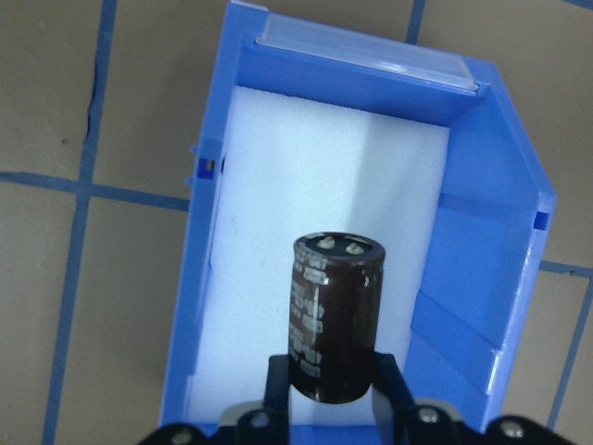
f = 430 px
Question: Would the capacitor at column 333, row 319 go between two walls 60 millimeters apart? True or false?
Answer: True

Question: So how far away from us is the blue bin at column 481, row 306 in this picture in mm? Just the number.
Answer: 303

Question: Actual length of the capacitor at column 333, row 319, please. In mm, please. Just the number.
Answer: 60

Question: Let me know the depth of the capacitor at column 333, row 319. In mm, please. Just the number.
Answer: 144

